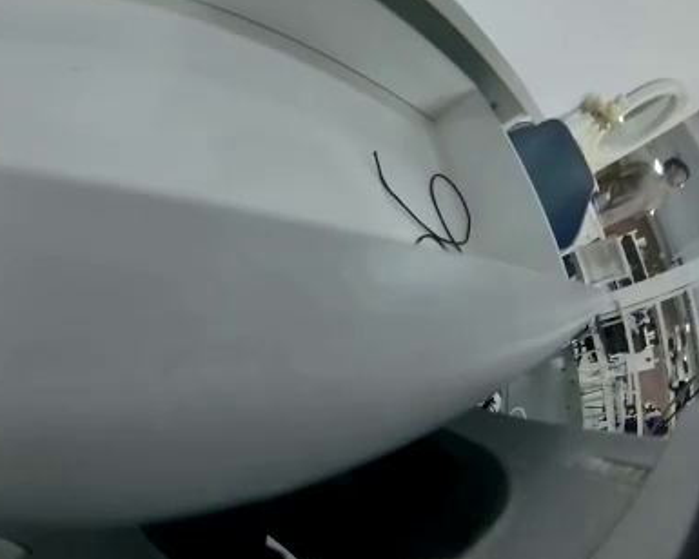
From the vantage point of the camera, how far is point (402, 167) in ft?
0.836

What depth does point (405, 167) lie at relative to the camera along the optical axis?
0.848ft

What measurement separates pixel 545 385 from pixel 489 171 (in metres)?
2.609

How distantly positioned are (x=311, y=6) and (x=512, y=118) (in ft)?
0.908

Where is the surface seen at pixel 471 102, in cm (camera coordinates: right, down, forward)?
(17.0, -23.3, 31.1)

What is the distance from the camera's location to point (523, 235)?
0.271 meters

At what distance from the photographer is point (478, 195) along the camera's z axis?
30.6 centimetres

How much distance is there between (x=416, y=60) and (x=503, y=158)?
0.153 metres

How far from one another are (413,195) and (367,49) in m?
0.170

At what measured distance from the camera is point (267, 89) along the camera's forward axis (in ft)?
0.576

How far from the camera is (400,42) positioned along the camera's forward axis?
0.755ft

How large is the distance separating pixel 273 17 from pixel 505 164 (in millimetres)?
296

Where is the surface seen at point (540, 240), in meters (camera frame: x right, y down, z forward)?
(0.203, -0.037, 0.261)

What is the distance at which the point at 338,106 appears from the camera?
22.3 cm

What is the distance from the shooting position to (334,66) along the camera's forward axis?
242 millimetres

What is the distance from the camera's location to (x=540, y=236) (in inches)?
10.25

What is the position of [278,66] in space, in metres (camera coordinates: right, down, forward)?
(-0.059, -0.186, 0.191)

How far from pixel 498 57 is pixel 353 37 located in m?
0.146
